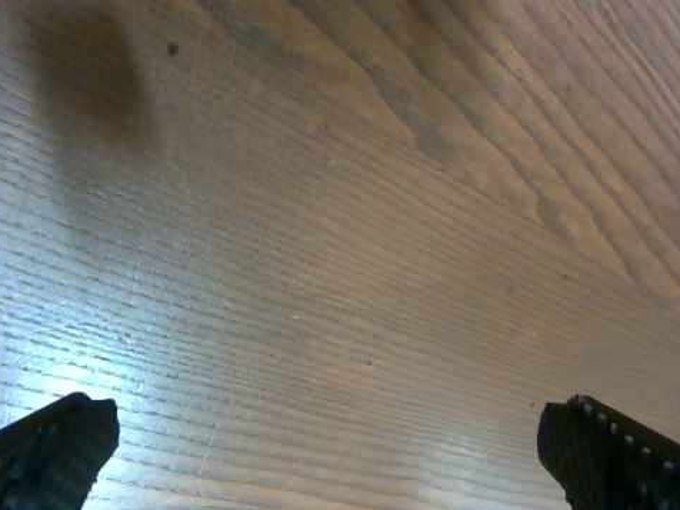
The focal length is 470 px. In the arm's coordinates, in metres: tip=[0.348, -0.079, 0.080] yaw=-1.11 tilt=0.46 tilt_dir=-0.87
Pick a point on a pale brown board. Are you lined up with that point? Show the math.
Pale brown board: at (337, 227)
Spot straight below the gripper: (222, 272)
Gap right in the image ≈ 0.046 m
Gap up in the image ≈ 0.012 m
Image right, in the arm's axes = (cos(yaw), sin(yaw)) = (cos(-1.11), sin(-1.11)) = (0.445, -0.896)
Image up, in the arm's axes = (-sin(yaw), cos(yaw)) = (0.896, 0.445)
Move = gap right · image right + gap up · image up = 0.046 · (0.445, -0.896) + 0.012 · (0.896, 0.445) = (0.031, -0.036) m
Target = tip + move = (0.348, -0.079) + (0.031, -0.036) = (0.379, -0.115) m
Length of the move = √(0.031² + (-0.036)²) = 0.048 m
Lined up (within 0.02 m)? 0.048 ≥ 0.02, so no
